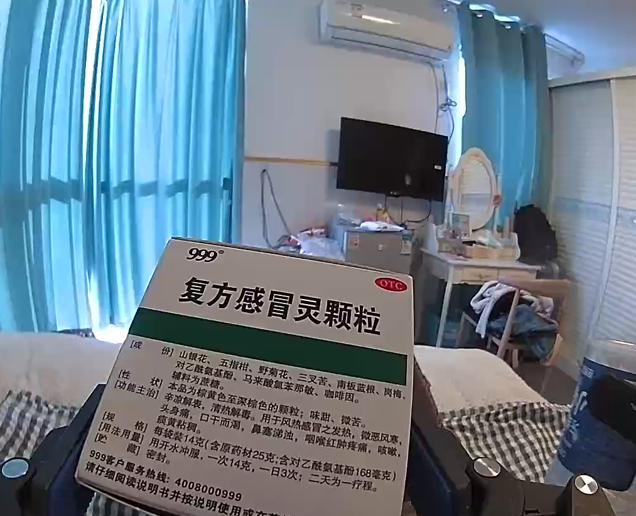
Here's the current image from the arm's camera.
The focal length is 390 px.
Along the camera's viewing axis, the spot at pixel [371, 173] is 2.29 m out.
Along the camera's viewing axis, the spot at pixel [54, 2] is 1.21 m out.
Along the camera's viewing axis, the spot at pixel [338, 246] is 2.10 m out.
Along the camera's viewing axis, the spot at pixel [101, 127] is 1.96 m out.
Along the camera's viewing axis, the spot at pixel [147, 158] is 2.13 m out.
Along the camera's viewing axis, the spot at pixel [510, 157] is 2.49 m out.
